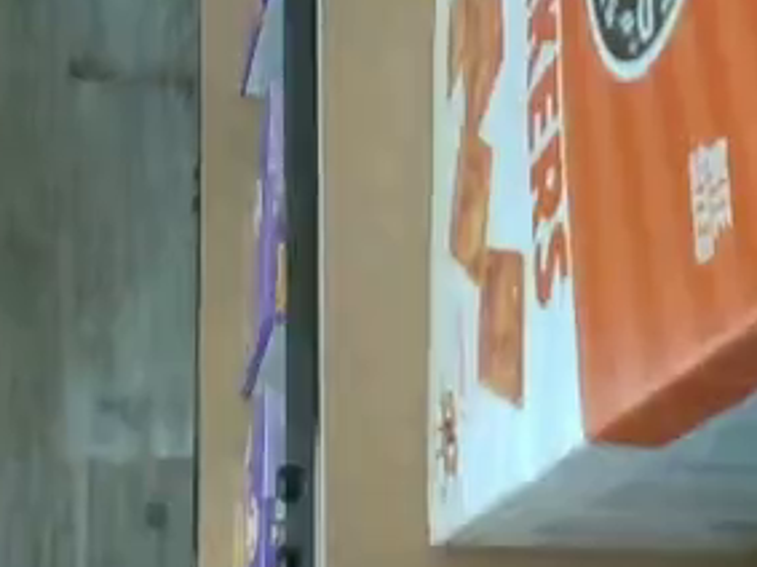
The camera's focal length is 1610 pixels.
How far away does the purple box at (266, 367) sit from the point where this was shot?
Around 91.6 cm
